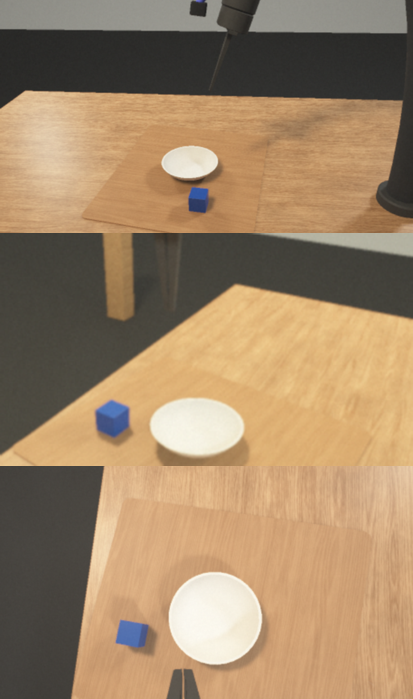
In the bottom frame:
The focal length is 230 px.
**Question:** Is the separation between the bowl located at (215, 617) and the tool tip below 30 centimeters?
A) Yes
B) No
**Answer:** A) Yes

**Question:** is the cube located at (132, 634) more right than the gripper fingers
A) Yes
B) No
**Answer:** B) No

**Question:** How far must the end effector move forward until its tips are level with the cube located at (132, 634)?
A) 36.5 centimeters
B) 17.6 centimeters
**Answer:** B) 17.6 centimeters

